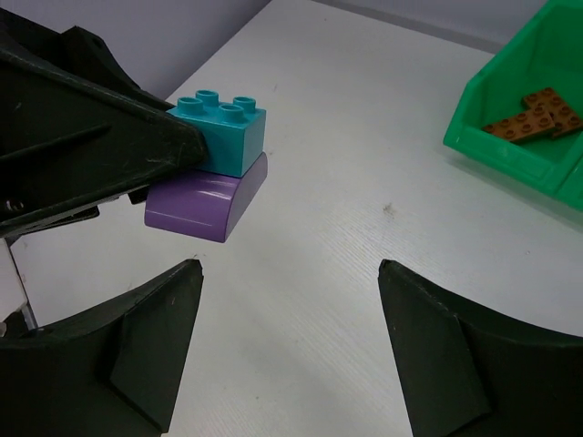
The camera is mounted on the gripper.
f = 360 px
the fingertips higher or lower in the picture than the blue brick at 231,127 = Lower.
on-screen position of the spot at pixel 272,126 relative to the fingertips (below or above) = Above.
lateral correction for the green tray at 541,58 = Right: 29.0cm.
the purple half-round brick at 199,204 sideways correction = Left: 3.2cm.
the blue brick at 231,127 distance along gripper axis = 2.4cm.
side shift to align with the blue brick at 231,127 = Left: 2.0cm.
